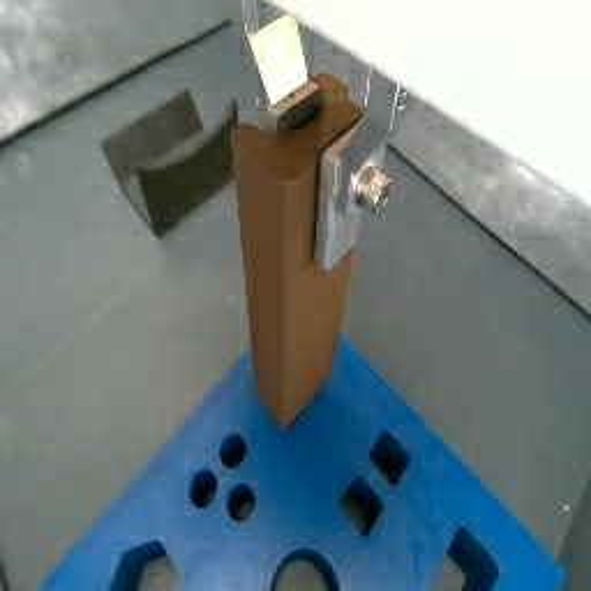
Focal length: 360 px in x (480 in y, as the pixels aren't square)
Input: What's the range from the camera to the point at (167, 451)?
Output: Approximately 24.9 cm.
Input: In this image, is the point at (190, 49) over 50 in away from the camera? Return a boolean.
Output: false
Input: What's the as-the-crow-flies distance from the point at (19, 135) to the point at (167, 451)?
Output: ~40.7 cm
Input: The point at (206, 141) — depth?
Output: Around 37.7 cm.
